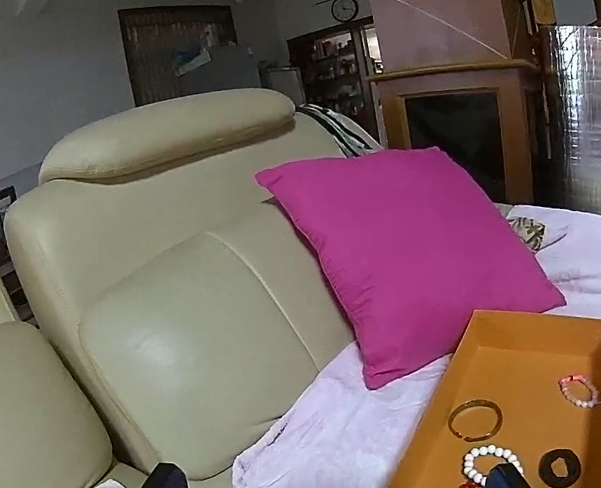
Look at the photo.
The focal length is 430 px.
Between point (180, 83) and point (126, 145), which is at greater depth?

point (180, 83)

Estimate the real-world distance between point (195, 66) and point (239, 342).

4439 mm

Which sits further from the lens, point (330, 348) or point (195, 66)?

point (195, 66)

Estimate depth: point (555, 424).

385 mm

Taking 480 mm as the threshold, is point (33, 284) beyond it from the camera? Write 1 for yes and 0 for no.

1

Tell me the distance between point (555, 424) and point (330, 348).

333 mm

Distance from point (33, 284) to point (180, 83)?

4449 mm

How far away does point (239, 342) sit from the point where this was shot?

553 mm

